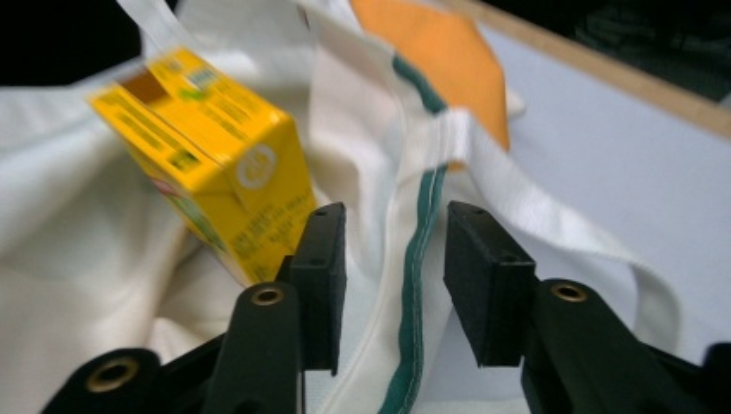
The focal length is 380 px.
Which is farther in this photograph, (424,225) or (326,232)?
(424,225)

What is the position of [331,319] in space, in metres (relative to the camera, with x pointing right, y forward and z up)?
(-0.006, 0.073, -0.022)

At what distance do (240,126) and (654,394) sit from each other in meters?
0.111

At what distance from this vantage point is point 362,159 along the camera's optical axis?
15.7 cm

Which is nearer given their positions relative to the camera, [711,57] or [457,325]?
[457,325]

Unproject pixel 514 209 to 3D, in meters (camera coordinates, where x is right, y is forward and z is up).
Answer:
(0.055, 0.137, -0.001)

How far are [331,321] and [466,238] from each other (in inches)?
1.36

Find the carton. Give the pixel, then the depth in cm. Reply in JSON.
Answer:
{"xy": [214, 163], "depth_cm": 10.7}

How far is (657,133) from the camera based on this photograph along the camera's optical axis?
0.833 feet

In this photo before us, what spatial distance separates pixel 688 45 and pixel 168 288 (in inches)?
74.78

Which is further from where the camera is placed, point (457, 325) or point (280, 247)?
point (457, 325)

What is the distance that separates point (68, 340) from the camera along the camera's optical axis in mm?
158

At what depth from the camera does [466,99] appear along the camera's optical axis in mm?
181

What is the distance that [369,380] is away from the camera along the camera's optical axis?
11.8 centimetres

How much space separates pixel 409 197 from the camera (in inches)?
5.19

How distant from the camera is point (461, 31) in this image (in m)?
0.196

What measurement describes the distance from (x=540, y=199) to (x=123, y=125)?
146 mm

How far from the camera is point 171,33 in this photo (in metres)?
0.231
